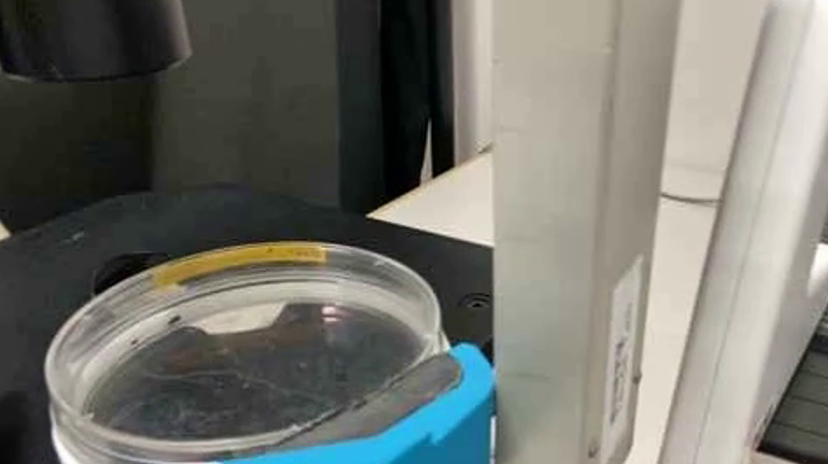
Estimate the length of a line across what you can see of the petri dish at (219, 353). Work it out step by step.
Actual size ≈ 9.5 cm
Edges: (53, 424), (414, 274)
Apparent size = √((414 - 53)² + (424 - 274)²) = 391 px
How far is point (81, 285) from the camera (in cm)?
25.2
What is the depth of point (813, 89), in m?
0.17
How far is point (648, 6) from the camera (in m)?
0.13
